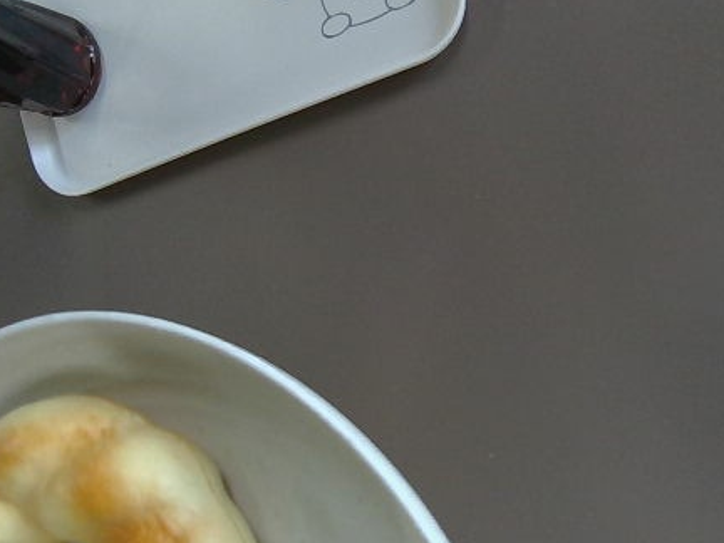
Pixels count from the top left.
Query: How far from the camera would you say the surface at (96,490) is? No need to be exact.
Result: 0.18 m.
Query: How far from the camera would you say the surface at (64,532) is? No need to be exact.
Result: 0.19 m.
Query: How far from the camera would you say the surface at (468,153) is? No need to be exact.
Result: 0.42 m.
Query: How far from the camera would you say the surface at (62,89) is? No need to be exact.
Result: 0.50 m.
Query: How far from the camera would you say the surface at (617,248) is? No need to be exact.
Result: 0.39 m.
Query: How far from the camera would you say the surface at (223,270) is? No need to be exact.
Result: 0.49 m.
